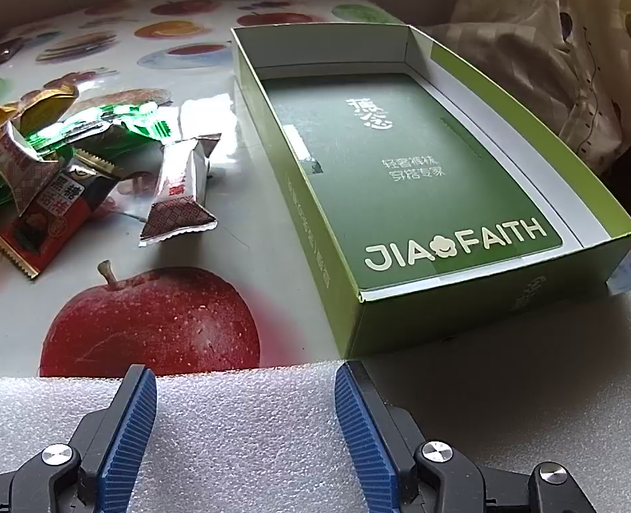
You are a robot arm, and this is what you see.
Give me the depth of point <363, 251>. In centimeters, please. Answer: 17.0 centimeters or so.
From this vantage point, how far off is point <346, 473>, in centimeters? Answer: 10.7 centimeters.
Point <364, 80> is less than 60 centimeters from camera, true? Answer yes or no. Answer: Yes.
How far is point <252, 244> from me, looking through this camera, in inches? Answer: Estimated at 6.7 inches.
